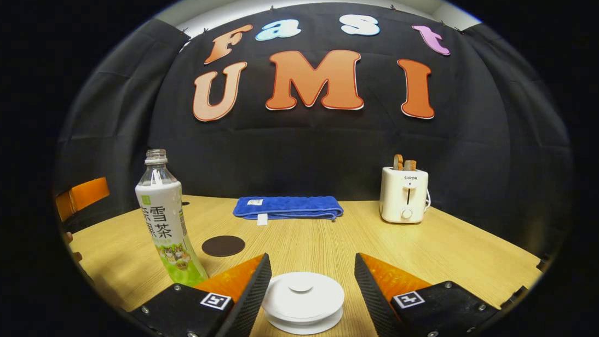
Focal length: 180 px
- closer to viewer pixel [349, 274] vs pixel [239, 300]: Pixel [239, 300]
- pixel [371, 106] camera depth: 0.648 meters
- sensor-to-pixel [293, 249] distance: 0.339 meters
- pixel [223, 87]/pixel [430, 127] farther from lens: Pixel [223, 87]
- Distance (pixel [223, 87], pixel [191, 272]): 0.851 meters
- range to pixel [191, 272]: 0.158 meters
